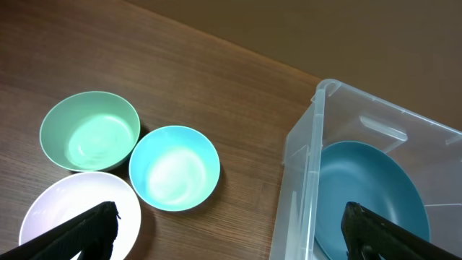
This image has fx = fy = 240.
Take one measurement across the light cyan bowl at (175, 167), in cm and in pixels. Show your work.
Real size ≈ 12.1 cm
Edges: (129, 168), (219, 168)
Size in pixels = 219 - 129 = 90 px
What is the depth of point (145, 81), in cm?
42.4
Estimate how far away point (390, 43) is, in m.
0.425
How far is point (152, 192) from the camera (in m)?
0.338
